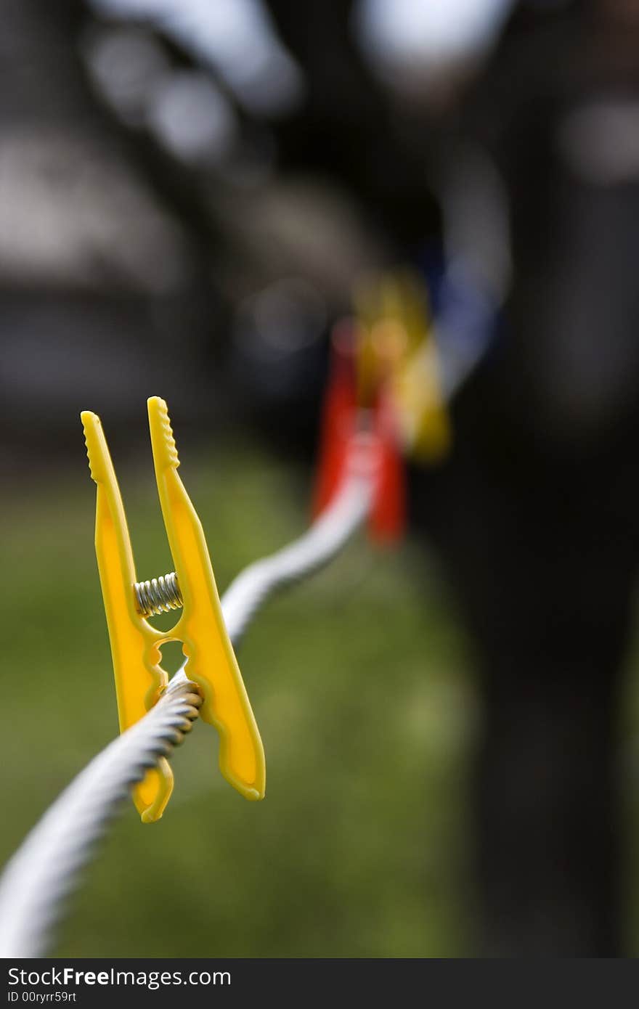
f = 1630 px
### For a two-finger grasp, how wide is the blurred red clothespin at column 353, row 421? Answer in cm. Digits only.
2.6

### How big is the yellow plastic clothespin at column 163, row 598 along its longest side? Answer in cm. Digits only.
6.8

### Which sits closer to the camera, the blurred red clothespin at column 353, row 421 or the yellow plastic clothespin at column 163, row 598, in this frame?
yellow plastic clothespin

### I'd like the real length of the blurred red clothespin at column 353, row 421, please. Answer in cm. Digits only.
7.7

